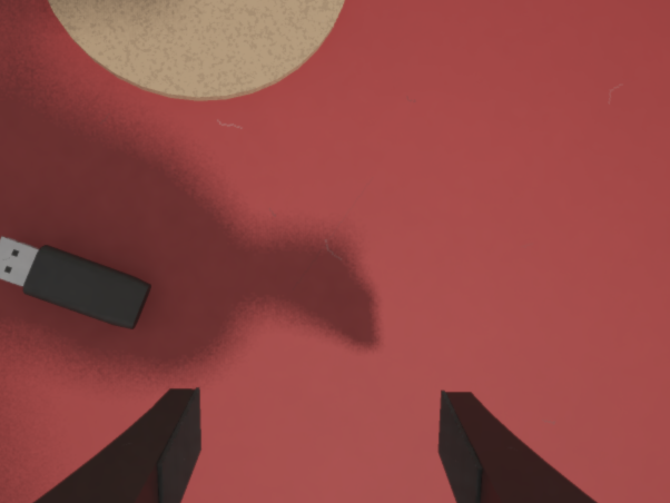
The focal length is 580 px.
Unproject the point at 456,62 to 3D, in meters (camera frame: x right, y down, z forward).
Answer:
(0.043, -0.066, 0.203)

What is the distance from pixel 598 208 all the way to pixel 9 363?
20.3 cm

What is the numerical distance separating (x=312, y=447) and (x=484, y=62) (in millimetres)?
144

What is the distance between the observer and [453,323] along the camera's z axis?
0.199 m

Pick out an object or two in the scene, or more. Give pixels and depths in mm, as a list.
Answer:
- coaster (196, 6): 186 mm
- plug (71, 282): 172 mm

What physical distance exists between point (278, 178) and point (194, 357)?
0.064 metres

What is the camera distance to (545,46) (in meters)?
0.209

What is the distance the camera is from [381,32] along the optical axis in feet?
0.654

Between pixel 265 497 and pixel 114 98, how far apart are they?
0.137m

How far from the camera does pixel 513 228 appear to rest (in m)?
0.204

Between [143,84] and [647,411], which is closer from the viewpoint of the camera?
[143,84]

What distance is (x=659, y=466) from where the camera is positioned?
209 mm

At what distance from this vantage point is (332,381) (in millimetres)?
192

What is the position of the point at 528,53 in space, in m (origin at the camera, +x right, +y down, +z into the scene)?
(0.069, -0.071, 0.208)

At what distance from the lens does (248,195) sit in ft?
0.623

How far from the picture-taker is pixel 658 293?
0.212 metres
